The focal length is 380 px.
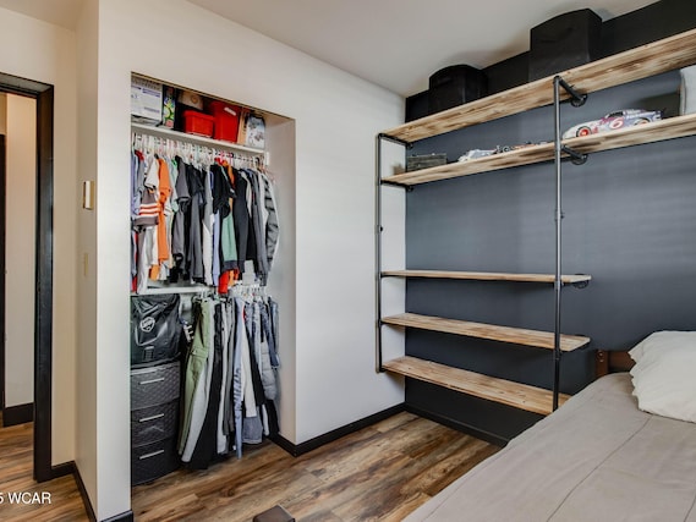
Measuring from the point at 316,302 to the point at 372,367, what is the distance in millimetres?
769

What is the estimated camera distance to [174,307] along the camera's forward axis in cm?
223

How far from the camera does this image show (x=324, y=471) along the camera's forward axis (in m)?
2.26

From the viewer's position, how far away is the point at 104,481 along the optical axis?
5.80 feet

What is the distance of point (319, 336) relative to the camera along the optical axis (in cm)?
256

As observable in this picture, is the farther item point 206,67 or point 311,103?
point 311,103

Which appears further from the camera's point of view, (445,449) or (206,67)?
(445,449)

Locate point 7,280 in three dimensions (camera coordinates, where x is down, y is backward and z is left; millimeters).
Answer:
(152, -3005, 2643)

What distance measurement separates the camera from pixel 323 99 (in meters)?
2.57

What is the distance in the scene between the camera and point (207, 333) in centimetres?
226

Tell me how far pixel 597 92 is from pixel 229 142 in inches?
85.7

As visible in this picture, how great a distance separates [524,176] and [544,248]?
482 millimetres

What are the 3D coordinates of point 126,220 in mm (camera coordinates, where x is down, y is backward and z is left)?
(-192, -1833, 1051)

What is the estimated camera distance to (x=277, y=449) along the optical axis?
2514 millimetres

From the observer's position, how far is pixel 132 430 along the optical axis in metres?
2.05

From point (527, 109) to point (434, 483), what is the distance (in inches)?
89.6

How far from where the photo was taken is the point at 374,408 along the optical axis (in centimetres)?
292

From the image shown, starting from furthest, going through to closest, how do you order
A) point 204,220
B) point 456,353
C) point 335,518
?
point 456,353 > point 204,220 > point 335,518

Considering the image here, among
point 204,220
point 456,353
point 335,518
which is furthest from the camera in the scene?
point 456,353

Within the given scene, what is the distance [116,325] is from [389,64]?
226 cm

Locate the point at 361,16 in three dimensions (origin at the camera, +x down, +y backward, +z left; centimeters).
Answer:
(-132, -207, -7)

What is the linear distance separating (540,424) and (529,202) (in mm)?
1560
